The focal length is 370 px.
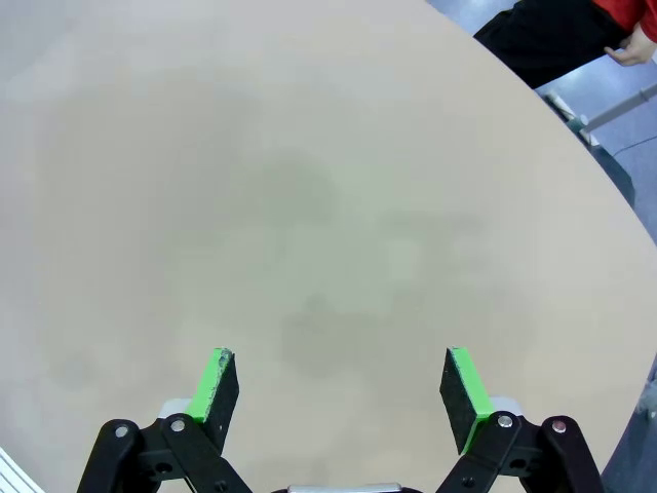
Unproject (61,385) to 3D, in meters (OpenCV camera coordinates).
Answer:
(-0.207, 0.102, 0.219)

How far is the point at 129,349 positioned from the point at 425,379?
0.726 feet

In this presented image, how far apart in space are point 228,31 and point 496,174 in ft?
0.872

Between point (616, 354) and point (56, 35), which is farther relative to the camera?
point (616, 354)

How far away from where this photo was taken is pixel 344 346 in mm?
260

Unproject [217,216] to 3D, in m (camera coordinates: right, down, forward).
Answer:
(-0.080, -0.026, 0.255)

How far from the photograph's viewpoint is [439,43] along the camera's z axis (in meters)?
0.308

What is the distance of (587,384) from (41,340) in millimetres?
496

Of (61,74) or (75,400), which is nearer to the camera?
(75,400)

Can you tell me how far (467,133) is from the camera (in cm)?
29.9

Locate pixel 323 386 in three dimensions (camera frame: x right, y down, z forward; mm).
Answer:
(-4, 95, 254)

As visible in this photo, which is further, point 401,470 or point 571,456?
point 401,470

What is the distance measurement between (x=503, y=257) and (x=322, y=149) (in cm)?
17.4

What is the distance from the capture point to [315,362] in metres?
0.256

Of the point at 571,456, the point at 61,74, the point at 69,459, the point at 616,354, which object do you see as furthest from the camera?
the point at 616,354

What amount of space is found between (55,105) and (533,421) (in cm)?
51.1

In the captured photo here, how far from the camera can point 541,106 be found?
1.060 ft

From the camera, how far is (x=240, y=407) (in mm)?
243

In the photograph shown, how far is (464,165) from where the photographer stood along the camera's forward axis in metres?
0.294

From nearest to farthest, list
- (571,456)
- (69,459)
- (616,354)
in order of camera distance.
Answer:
(571,456) → (69,459) → (616,354)

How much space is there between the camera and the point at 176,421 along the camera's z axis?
91mm

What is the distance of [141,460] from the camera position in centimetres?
8.1

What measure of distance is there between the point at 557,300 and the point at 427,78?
0.235 metres
